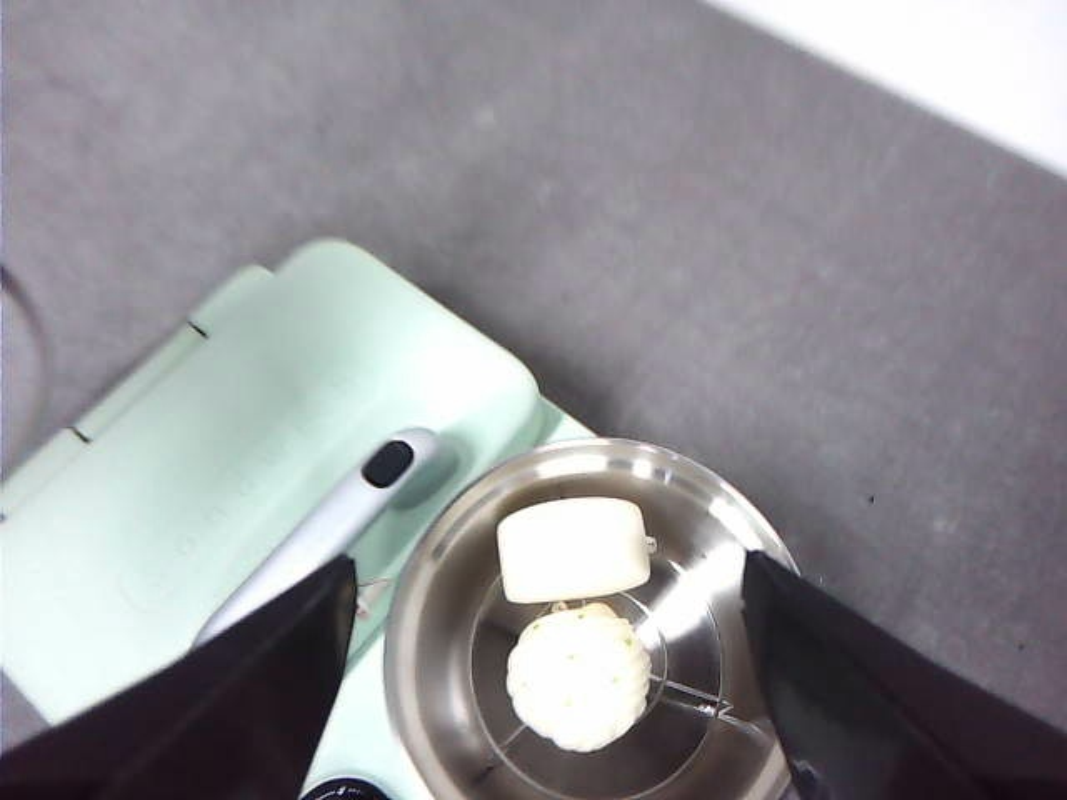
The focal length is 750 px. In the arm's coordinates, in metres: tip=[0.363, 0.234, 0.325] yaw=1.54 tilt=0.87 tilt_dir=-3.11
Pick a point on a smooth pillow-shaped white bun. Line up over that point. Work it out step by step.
Smooth pillow-shaped white bun: pixel (576, 547)
Spot straight below the gripper: (580, 706)
Offset right in the image ≈ -0.001 m
Offset up in the image ≈ 0.057 m
Image right, in the arm's axes = (cos(yaw), sin(yaw)) = (cos(1.54), sin(1.54)) = (0.031, 1.000)
Image up, in the arm's axes = (-sin(yaw), cos(yaw)) = (-1.000, 0.031)
Move = offset right × image right + offset up × image up = -0.001 × (0.031, 1.000) + 0.057 × (-1.000, 0.031) = (-0.057, 0.001) m
New position = tip + move = (0.363, 0.234) + (-0.057, 0.001) = (0.306, 0.235) m
Distance to move = √((-0.057)² + 0.001²) = 0.057 m
Lined up to begin with (within 0.02 m)? 0.057 ≥ 0.02, so no
